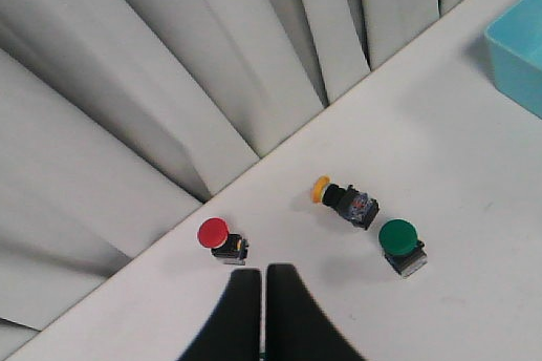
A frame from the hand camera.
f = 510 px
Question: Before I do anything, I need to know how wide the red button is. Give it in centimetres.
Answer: 3.9

